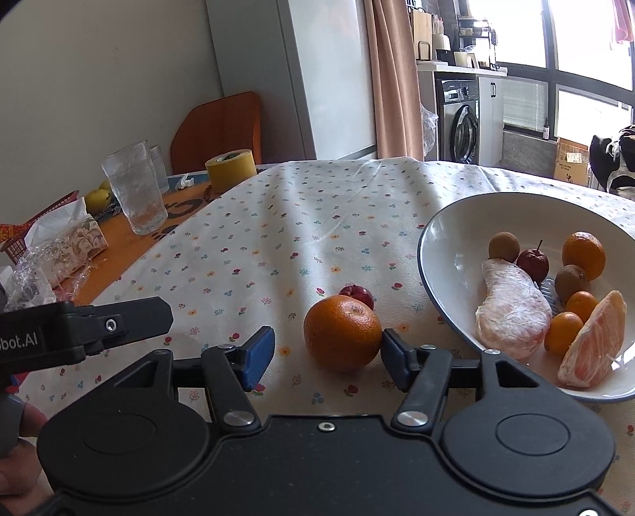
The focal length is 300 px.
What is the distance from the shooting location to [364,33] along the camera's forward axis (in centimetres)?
85.2

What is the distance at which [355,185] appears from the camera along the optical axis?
0.373 m

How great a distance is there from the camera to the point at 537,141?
6.147ft

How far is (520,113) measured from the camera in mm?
1952

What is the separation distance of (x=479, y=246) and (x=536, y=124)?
8.813ft

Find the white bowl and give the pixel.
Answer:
[441, 238]

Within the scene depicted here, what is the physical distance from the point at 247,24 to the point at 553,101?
2.401 meters

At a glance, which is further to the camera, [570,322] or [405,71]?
[405,71]

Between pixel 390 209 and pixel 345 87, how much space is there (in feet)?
2.662

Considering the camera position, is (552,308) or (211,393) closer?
(211,393)

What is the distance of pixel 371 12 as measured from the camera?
0.798 m

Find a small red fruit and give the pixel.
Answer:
[358, 295]

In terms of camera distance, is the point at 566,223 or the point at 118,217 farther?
the point at 118,217

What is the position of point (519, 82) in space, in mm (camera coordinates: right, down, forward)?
(1677, -1560, 1800)

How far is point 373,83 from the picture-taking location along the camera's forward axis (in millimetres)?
968

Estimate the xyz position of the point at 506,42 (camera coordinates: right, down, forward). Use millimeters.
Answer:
(1557, -1905, 1660)

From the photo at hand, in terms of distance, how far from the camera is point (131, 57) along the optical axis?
755 millimetres

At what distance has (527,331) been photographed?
118mm
